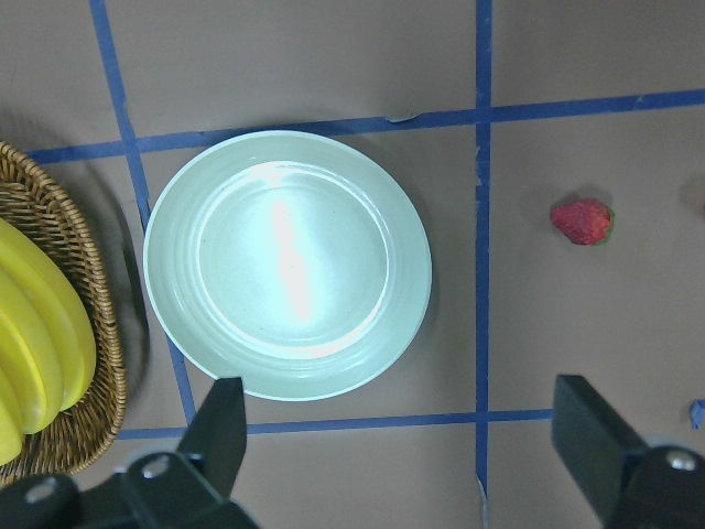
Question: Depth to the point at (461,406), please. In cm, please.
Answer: 41.4 cm

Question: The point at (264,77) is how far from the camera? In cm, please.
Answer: 33.0 cm

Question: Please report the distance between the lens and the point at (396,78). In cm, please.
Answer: 32.9 cm

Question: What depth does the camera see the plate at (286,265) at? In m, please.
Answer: 0.368 m

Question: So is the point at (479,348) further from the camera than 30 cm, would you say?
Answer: Yes

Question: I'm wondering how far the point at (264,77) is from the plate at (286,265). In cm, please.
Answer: 12.7 cm

